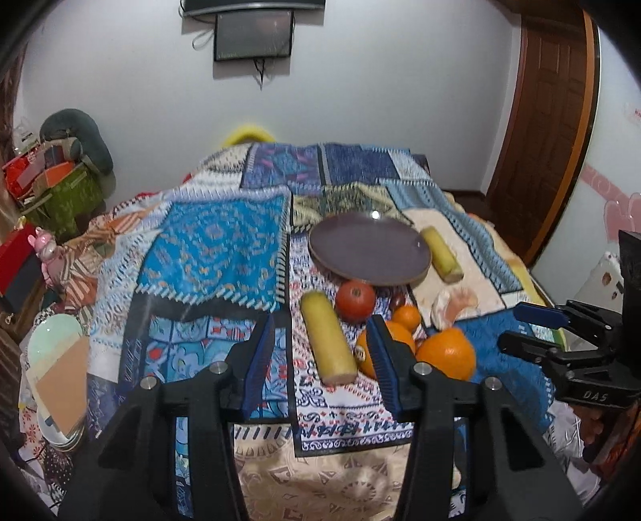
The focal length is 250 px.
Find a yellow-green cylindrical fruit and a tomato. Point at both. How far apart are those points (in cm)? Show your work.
Yellow-green cylindrical fruit: at (330, 348), depth ~ 23.2 cm
Tomato: at (355, 304), depth ~ 27.4 cm
Difference in the image plane ~ 4.6 cm
Depth difference = 27.4 - 23.2 = 4.2 cm
Distance = sqrt(difference in the image plane**2 + depth difference**2) = sqrt(4.6**2 + 4.2**2) = 6.2 cm
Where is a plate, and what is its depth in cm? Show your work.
Location: (372, 248)
Opposite edges: (310, 231), (430, 262)
Span in pixels = sqrt((430 - 310)**2 + (262 - 231)**2) = 124 px
Real span ~ 19.5 cm
Distance = focal length * real span / span in pixels = 250 * 19.5 / 124 = 39.3 cm
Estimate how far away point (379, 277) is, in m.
0.326
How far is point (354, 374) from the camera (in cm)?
21.3
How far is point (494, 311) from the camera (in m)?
0.307
